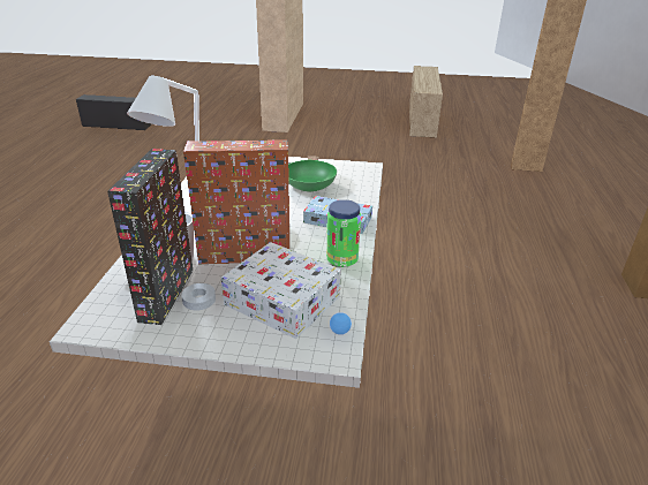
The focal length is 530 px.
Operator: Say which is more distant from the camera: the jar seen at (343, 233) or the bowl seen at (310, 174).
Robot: The bowl.
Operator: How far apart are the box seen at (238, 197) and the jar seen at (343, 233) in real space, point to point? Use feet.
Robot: 0.8 ft.
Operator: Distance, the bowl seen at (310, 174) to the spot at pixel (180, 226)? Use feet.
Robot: 2.0 ft.
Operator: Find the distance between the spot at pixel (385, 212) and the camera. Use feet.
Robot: 9.7 ft.
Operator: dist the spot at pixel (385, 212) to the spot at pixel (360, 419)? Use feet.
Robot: 4.7 ft.
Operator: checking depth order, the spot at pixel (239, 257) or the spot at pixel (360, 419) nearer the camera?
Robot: The spot at pixel (239, 257).
